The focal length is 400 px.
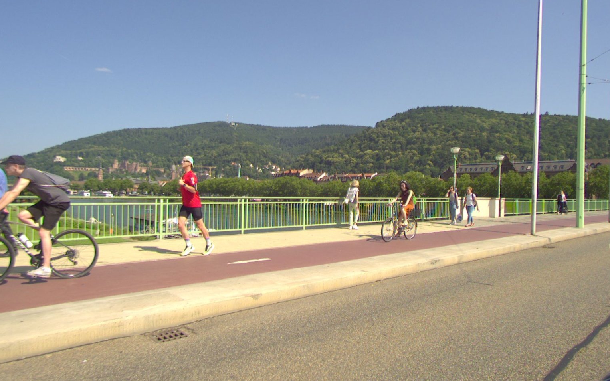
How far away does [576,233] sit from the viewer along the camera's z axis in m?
15.4

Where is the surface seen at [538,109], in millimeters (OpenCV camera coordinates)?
(8112, -2693, 14233)

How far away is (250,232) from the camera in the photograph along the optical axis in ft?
38.6

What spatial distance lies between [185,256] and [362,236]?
5.70 m

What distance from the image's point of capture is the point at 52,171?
211 inches

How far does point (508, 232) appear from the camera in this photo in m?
14.3

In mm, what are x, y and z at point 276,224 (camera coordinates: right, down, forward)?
(-913, 1009, 12275)

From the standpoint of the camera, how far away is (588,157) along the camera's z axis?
60.1 ft

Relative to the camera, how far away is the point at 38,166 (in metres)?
5.25

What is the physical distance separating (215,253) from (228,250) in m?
0.49

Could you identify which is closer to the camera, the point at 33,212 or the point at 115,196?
the point at 33,212

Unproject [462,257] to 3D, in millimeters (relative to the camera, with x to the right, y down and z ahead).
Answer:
(3617, 1492, 9307)

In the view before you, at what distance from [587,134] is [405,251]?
14368 mm

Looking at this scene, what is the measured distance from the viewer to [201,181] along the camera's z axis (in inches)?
297

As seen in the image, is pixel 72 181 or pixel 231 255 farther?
pixel 231 255

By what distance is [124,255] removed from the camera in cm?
748

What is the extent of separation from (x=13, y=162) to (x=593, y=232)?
19909 mm

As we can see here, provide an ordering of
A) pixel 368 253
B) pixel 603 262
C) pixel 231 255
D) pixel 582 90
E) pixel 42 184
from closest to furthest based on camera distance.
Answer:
pixel 42 184, pixel 231 255, pixel 368 253, pixel 603 262, pixel 582 90

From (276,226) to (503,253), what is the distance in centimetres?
635

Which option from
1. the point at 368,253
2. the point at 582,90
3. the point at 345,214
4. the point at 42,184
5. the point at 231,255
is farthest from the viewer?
the point at 582,90

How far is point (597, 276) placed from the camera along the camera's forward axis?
7.81 metres

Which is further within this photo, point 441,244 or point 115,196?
point 441,244

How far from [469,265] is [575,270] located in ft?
6.43
